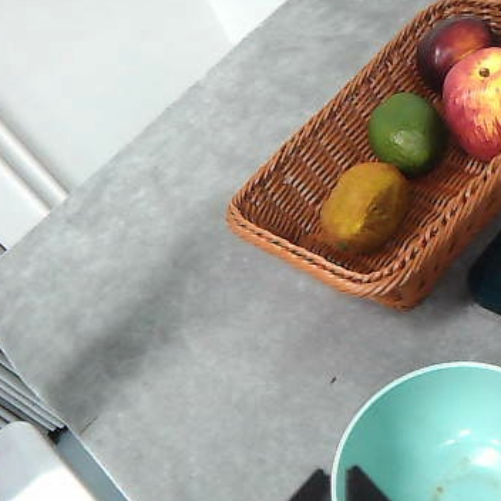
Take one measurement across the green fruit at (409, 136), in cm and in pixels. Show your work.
Real size ≈ 6.5 cm
Endpoints: (378, 105), (435, 162)
Apparent size = sqrt((435 - 378)^2 + (162 - 105)^2) = 81 px
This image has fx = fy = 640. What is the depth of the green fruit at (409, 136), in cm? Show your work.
Depth = focal length * real size / apparent size = 640 * 6.5 / 81 = 51.4 cm
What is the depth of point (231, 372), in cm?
48.3
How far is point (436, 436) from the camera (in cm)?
36.6
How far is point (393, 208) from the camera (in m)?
0.460
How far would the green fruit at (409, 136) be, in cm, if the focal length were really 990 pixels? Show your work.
Depth = focal length * real size / apparent size = 990 * 6.5 / 81 = 79.4 cm
